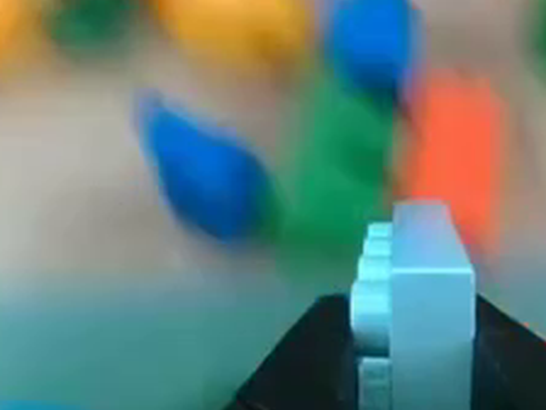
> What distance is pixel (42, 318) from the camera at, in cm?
27.1 cm
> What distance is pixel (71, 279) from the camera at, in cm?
27.8 cm
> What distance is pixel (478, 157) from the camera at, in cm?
26.6 cm
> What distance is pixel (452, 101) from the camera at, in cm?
28.0 cm
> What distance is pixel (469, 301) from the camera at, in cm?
9.2 cm
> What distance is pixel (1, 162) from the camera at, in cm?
31.0 cm
